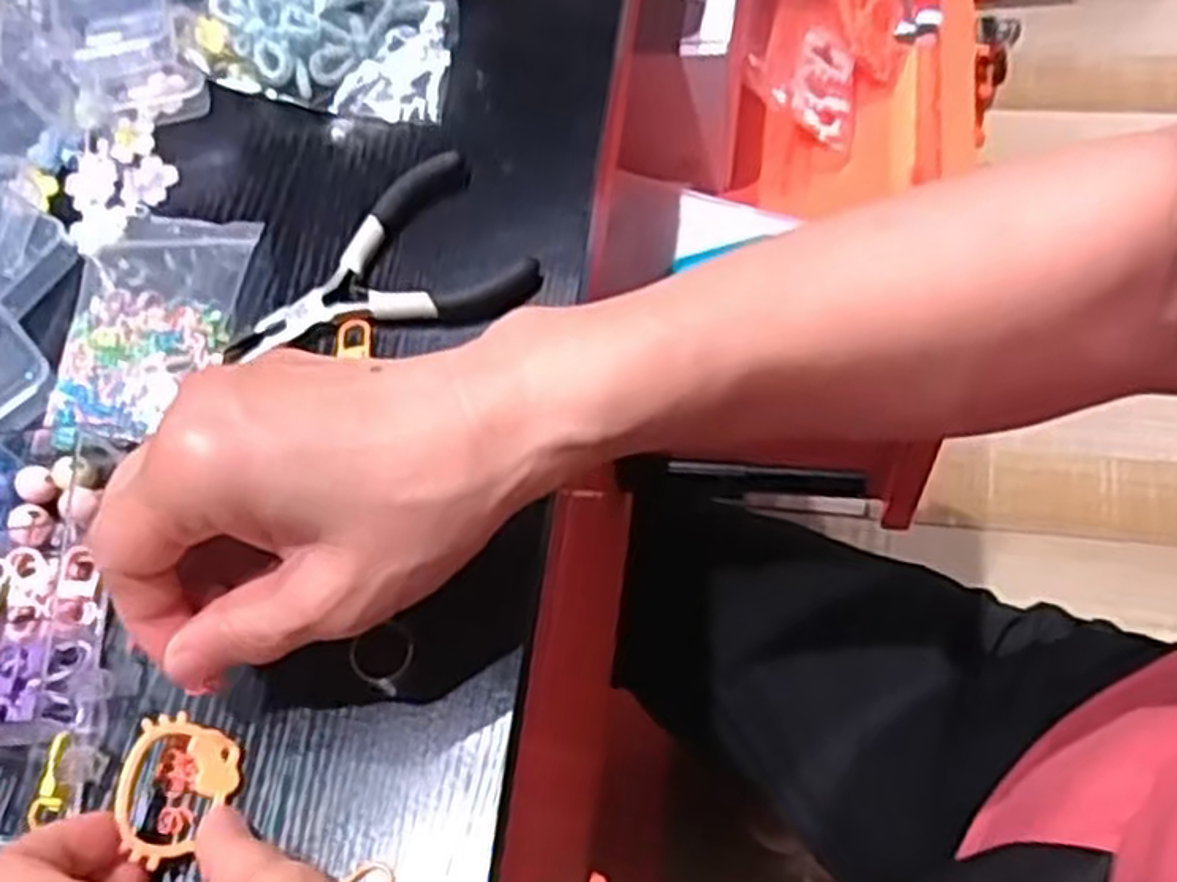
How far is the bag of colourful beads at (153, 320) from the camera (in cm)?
39.0
